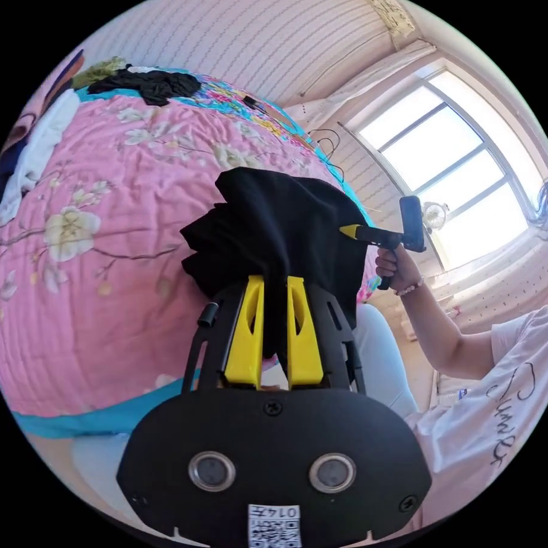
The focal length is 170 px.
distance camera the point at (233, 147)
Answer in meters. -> 0.419 m
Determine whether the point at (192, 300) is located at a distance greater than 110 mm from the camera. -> Yes
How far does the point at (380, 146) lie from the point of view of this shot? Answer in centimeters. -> 132.4 cm
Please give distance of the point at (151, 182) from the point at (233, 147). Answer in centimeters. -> 30.8 cm
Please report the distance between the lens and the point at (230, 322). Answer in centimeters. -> 8.2 cm
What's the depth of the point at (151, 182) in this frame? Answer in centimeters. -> 22.3 cm
